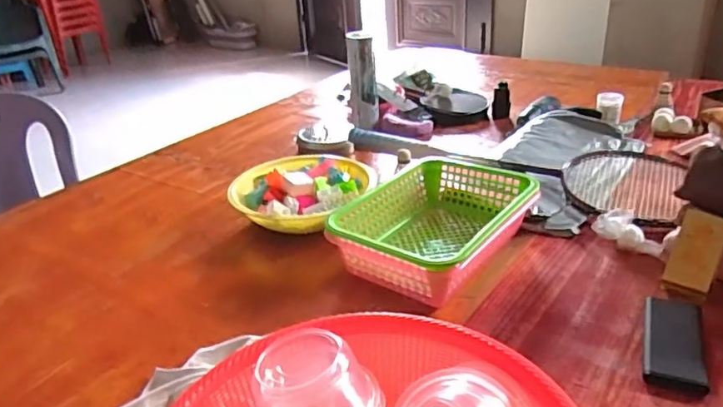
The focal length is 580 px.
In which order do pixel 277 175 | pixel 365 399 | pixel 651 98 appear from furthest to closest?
pixel 651 98 > pixel 277 175 > pixel 365 399

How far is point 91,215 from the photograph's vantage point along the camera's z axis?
1.112m

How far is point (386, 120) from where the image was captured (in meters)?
1.379

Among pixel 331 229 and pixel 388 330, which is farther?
pixel 331 229

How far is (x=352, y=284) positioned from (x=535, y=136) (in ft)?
1.919

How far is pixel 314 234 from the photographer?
3.069 ft

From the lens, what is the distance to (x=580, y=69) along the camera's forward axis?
1.698m

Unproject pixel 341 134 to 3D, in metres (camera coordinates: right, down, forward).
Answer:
(-0.047, -0.158, 1.313)

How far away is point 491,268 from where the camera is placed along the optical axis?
2.755 ft

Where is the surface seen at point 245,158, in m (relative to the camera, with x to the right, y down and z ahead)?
(-0.263, -0.102, 1.299)

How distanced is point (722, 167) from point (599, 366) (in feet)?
1.050

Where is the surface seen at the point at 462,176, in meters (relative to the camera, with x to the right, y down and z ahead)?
(0.173, -0.046, 0.985)

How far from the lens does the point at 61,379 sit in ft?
2.300

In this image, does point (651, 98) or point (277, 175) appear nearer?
point (277, 175)

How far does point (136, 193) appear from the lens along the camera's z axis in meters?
1.185

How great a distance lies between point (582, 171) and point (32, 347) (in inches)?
35.59

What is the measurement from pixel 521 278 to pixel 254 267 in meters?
0.401

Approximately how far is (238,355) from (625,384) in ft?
1.367

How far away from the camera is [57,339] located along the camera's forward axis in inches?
30.34

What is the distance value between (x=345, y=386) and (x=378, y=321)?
0.087 meters

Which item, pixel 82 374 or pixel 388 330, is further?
pixel 82 374

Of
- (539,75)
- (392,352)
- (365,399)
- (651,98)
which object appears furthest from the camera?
(539,75)

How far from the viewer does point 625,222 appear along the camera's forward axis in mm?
868
